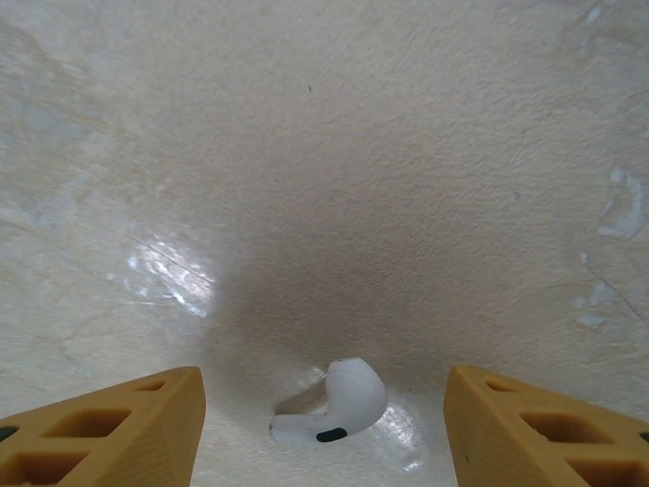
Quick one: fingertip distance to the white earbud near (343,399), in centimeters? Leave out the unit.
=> 0.6
